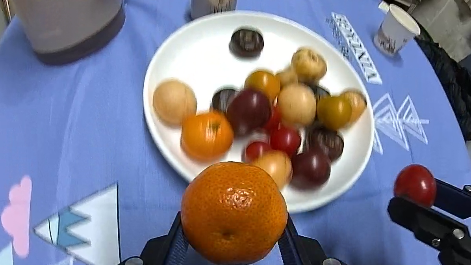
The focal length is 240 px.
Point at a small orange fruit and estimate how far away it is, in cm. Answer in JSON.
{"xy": [233, 209], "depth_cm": 9.0}
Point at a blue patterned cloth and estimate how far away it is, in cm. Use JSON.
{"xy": [58, 157], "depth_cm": 21.6}
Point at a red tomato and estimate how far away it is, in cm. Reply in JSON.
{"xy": [415, 182], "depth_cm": 11.4}
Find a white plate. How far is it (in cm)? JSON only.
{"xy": [196, 56], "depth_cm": 27.5}
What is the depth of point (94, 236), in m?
0.196
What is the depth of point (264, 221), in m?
0.092
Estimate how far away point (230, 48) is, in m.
0.292
